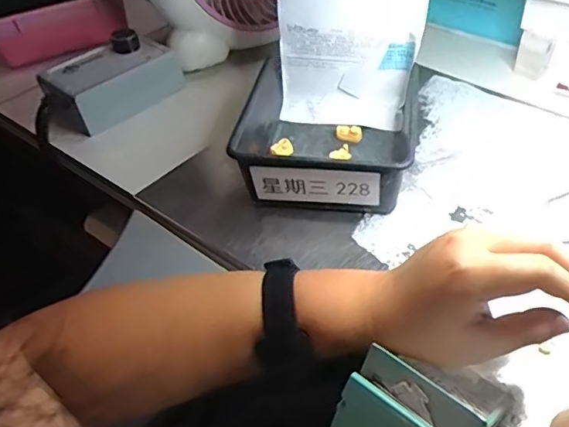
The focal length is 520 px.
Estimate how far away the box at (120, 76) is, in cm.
57.8
